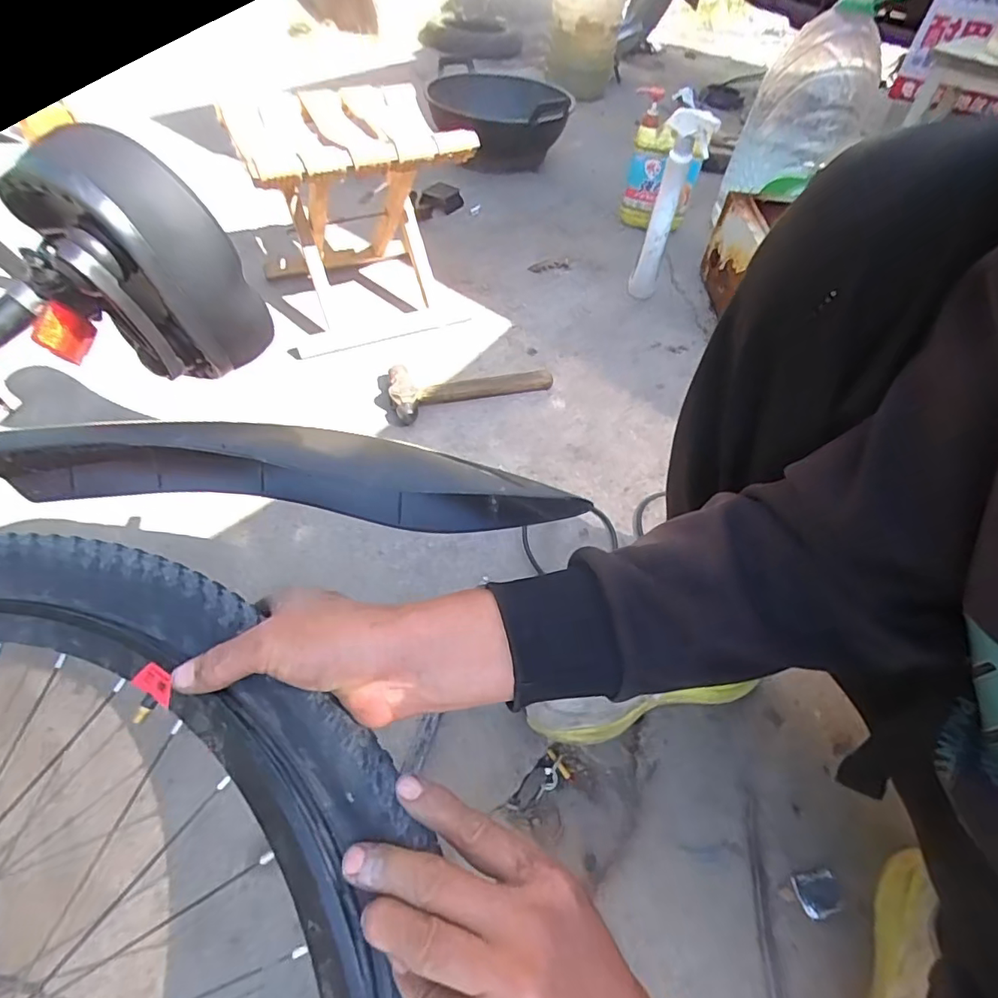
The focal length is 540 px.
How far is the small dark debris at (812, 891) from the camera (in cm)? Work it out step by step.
Opposite edges: (815, 868), (815, 921)
Actual size ≈ 4.7 cm
Size in pixels = 921 − 868 = 53 px
Distance = focal length × actual size ÷ size in pixels = 540 × 4.7 ÷ 53 = 47.9 cm
